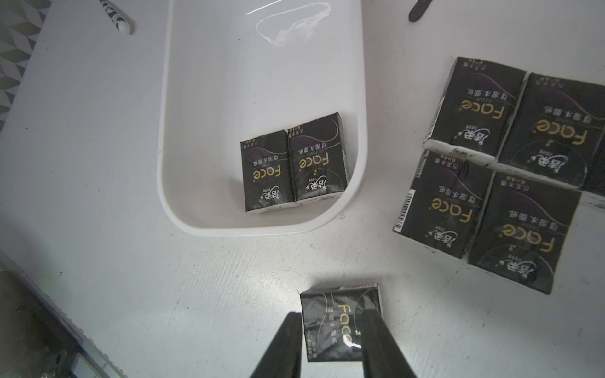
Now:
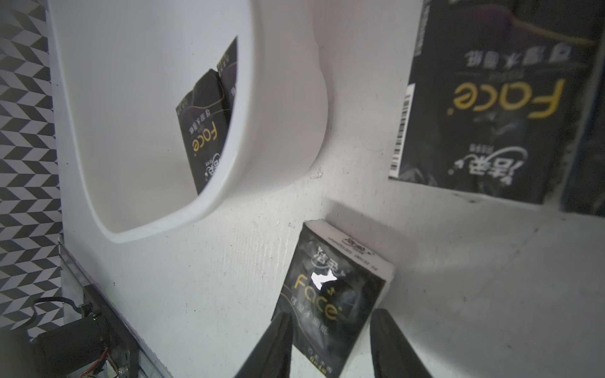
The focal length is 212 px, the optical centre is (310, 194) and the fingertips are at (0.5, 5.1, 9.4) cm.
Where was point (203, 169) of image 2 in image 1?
[259, 193]
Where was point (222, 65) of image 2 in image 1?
[295, 132]
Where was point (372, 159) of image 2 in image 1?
[379, 216]
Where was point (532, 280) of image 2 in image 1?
[453, 297]
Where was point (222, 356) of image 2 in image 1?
[211, 352]
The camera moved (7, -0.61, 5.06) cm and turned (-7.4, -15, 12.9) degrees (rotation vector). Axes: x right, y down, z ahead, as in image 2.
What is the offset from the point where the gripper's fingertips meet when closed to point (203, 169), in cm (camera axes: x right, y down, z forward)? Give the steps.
Match in image 1: (259, 193)
Lens distortion: small
Without the rotation = (259, 193) rotated by (7.4, 15, -12.9) degrees = (313, 171)
Disparity in x = 313 - 203 = 110 px
Pixels from centre = 313 - 310 = 3 px
Depth = (focal length · move right - pixels from centre · move ahead) / disparity = (212 · 7 - 3 · 5.06) / 110 = (1484 - 15.18) / 110 = 1468.82 / 110 = 13.4 cm
Right of the camera = (x - centre x) · depth / focal length = (203 - 310) · 13.4 / 212 = -6.8 cm
Down from the camera = (y - centre y) · depth / focal length = (169 - 194) · 13.4 / 212 = -1.6 cm
Offset = (right, down, depth) - fingertips = (-6.8, -1.6, 13.4) - (0.5, 5.1, 9.4) = (-7.3, -6.7, 4.0) cm
Between the fingers? no
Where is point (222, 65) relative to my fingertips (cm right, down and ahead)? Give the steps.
Match in image 1: (295, 132)
Lens distortion: small
Without the rotation = (295, 132) rotated by (7.4, 15, -12.9) degrees = (334, 99)
Disparity in x = 334 - 222 = 112 px
Pixels from centre = 334 - 310 = 24 px
Depth = (focal length · move right - pixels from centre · move ahead) / disparity = (212 · 7 - 24 · 5.06) / 112 = (1484 - 121.44) / 112 = 1362.56 / 112 = 12.2 cm
Right of the camera ≈ -5.0 cm
Down from the camera ≈ -7.0 cm
Offset = (right, down, depth) - fingertips = (-5.0, -7.0, 12.2) - (0.5, 5.1, 9.4) = (-5.5, -12.1, 2.8) cm
Between the fingers? no
